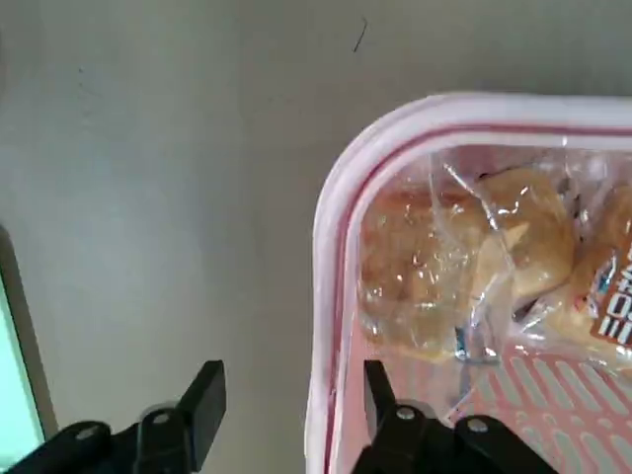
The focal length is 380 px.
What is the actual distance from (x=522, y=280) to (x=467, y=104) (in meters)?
0.162

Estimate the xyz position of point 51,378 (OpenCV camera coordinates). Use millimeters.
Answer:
(-247, 130, 353)

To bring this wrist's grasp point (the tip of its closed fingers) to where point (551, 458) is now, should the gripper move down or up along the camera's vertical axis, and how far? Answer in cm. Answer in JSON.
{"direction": "down", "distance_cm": 7.0}

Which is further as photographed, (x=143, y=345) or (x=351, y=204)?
(x=143, y=345)

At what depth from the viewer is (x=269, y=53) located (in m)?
0.251

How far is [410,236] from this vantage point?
0.255 meters

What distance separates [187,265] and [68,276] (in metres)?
0.105

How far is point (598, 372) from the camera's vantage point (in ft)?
0.873

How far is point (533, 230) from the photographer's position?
8.73 inches

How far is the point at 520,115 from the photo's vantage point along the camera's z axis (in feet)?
0.369

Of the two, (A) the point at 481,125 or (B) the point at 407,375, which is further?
(B) the point at 407,375

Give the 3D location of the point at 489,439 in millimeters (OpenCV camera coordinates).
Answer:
(42, 49, 93)

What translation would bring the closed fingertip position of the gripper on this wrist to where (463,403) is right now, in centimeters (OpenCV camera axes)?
(10.4, 5.2, 9.1)

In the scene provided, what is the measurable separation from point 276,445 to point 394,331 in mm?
184

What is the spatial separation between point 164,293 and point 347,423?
205mm

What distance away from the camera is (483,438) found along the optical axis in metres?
0.093

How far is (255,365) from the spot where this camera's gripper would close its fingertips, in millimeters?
189

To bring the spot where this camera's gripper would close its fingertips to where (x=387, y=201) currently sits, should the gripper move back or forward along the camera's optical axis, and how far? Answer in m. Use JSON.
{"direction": "forward", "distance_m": 0.101}

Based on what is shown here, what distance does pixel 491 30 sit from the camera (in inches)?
9.32

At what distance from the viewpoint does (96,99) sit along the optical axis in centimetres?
26.9

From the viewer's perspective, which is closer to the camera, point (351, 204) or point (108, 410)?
point (351, 204)

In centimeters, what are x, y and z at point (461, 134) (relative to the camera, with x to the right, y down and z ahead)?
(4.4, -3.2, 11.6)

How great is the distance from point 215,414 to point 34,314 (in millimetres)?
291

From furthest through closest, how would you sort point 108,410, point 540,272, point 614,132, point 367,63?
point 108,410
point 367,63
point 540,272
point 614,132

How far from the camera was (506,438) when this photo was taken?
0.306ft

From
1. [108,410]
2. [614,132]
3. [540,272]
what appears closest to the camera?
[614,132]

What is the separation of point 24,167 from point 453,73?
1.048 feet
